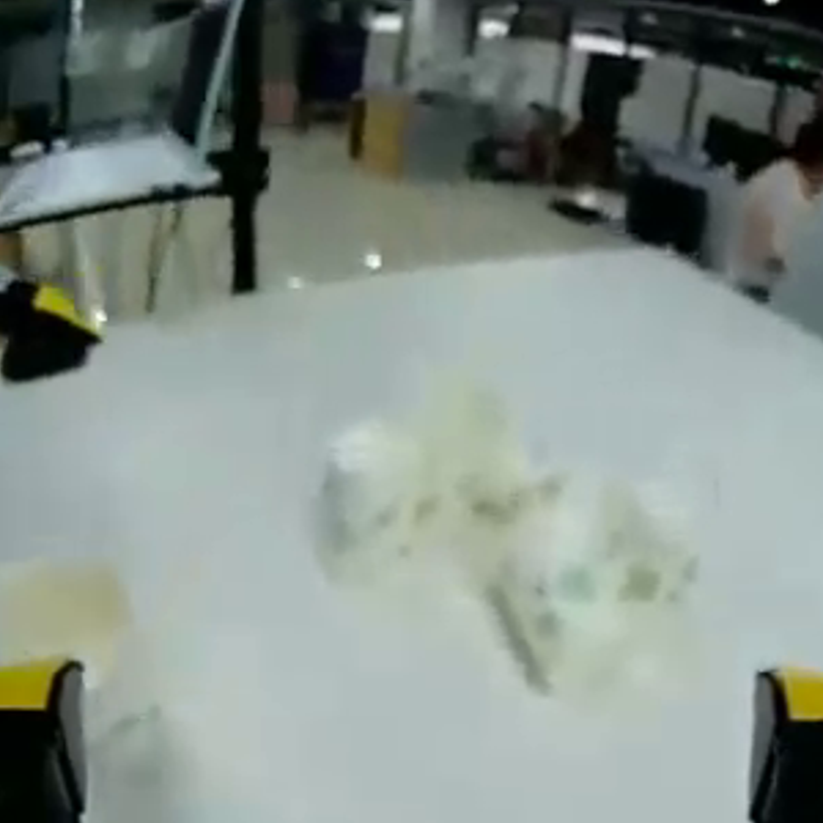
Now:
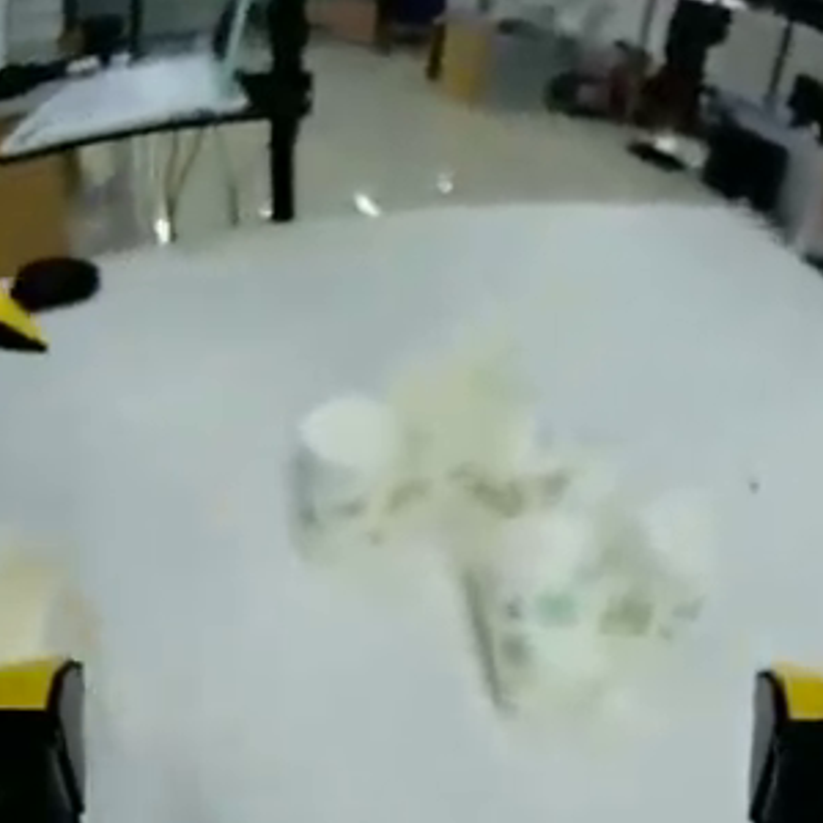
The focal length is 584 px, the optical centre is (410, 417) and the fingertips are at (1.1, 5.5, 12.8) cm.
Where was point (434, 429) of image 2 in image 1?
[441, 450]
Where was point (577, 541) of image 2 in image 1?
[584, 527]
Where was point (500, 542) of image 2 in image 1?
[514, 536]
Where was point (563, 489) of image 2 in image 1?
[558, 494]
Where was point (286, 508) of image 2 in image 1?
[312, 533]
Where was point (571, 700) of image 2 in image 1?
[596, 667]
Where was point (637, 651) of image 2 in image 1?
[652, 616]
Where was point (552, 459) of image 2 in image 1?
[547, 469]
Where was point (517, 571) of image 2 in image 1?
[536, 555]
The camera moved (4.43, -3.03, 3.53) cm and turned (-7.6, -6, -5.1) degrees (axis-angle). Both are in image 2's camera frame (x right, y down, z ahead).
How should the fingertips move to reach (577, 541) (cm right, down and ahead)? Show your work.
In image 1: (584, 527)
Lens distortion: small
Corrected for the turn = (584, 527) rotated by (7.6, 6, 5.1) degrees = (642, 469)
Parallax in y = 469 − 541 = -72 px
Pixels from centre = 469 − 417 = 52 px
Depth = (focal length × move down − pixels from centre × move ahead) / parallax = (584 × (-3.03) − 52 × 3.53) / (-72) = (-1769.52 − 183.56) / (-72) = -1953.08 / (-72) = 27.1 cm
Right of the camera ≈ 8.1 cm
Down from the camera ≈ 6.0 cm
Offset = (right, down, depth) − fingertips = (8.1, 6.0, 27.1) − (1.1, 5.5, 12.8) = (7.0, 0.5, 14.3) cm
Would closing now pinch that exact spot? no
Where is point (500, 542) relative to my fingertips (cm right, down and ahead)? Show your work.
In image 1: (514, 536)
Lens distortion: small
Corrected for the turn = (514, 536) rotated by (7.6, 6, 5.1) degrees = (568, 470)
Parallax in y = 470 − 542 = -72 px
Pixels from centre = 470 − 417 = 53 px
Depth = (focal length × move down − pixels from centre × move ahead) / parallax = (584 × (-3.03) − 53 × 3.53) / (-72) = (-1769.52 − 187.09) / (-72) = -1956.61 / (-72) = 27.2 cm
Right of the camera ≈ 4.3 cm
Down from the camera ≈ 6.0 cm
Offset = (right, down, depth) − fingertips = (4.3, 6.0, 27.2) − (1.1, 5.5, 12.8) = (3.2, 0.5, 14.4) cm
Would closing now pinch that exact spot? no
